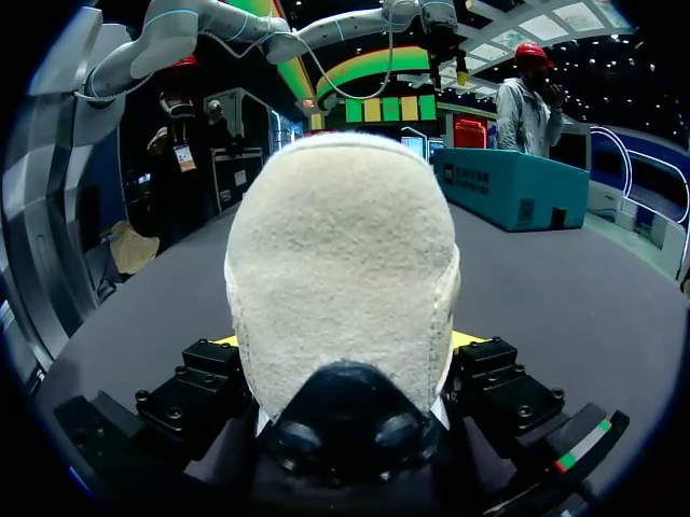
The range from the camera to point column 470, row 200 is 44.9 cm.
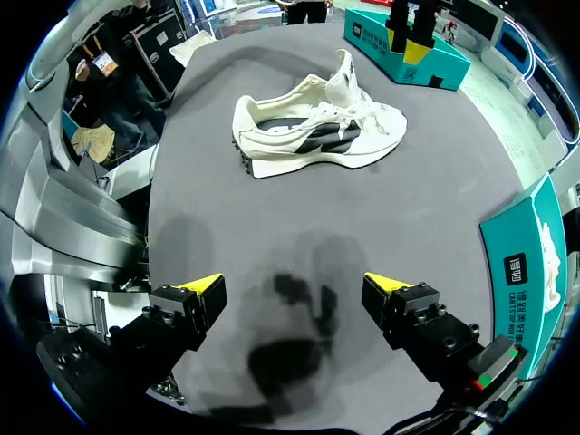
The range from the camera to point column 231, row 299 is 23.9 cm.
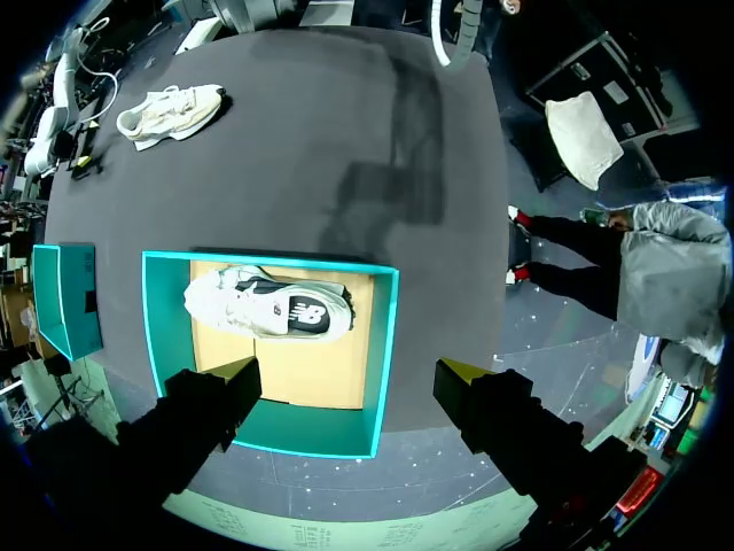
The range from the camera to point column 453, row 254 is 43.3 cm.
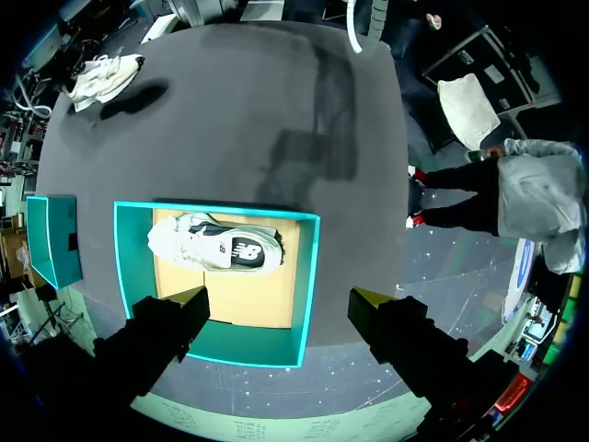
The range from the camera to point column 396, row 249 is 44.9 cm.
